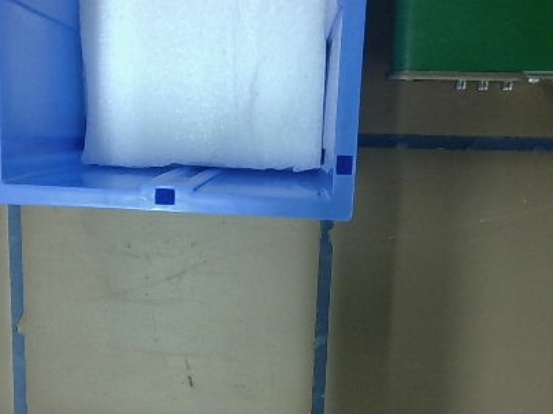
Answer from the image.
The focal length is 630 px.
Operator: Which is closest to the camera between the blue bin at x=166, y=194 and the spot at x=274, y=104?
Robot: blue bin at x=166, y=194
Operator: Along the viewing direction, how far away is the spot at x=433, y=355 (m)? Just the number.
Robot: 0.491
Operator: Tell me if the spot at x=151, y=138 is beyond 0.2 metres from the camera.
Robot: Yep
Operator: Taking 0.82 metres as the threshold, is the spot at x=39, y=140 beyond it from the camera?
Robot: Nope
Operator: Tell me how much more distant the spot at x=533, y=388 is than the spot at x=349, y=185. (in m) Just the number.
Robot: 0.159
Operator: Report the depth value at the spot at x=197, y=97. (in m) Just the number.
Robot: 0.436
